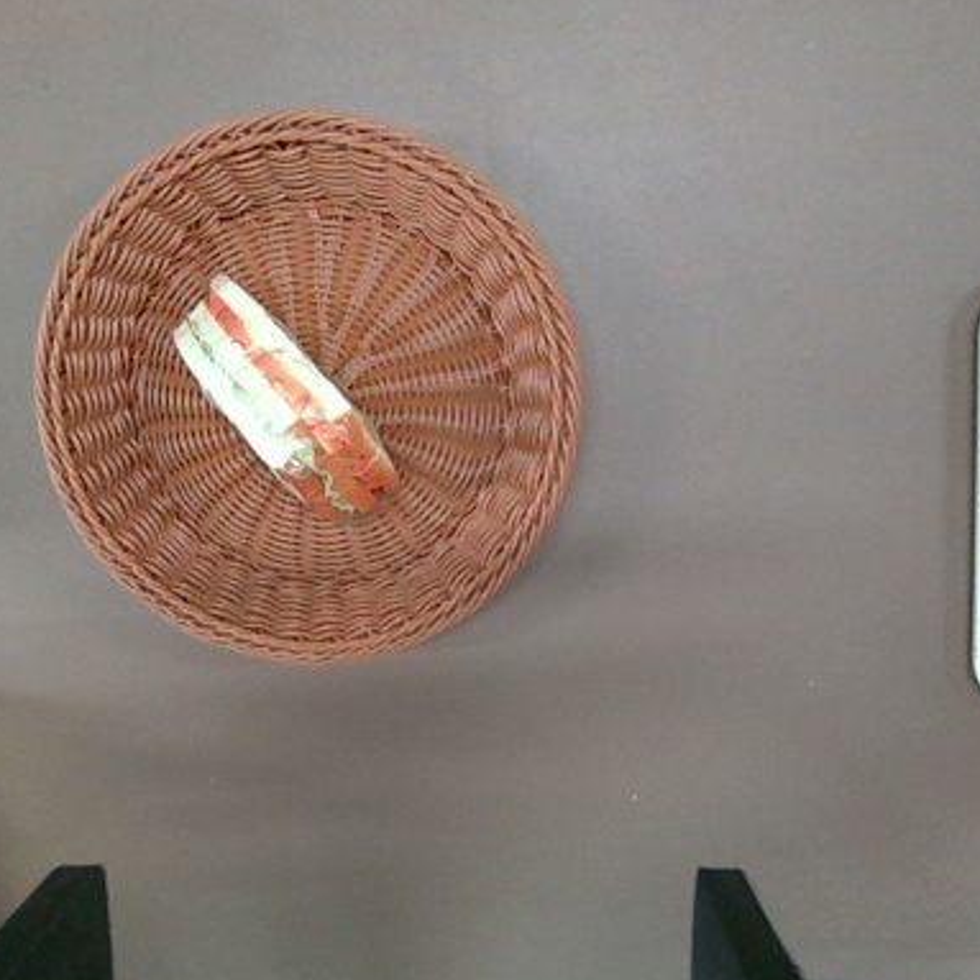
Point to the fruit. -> This photo doesn't show any fruit.
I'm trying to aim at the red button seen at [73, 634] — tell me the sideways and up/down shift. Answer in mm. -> I can't answer that: there isn't a red button in the photo.
tell me up or down in the wrist image to point at the sandwich seen at [282, 397] -> Up, in its own frame.
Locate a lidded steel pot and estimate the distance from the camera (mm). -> I can't spot any lidded steel pot.
Point to the round reddish-brown wicker basket, then give the depth in mm. -> [502, 515], 561 mm
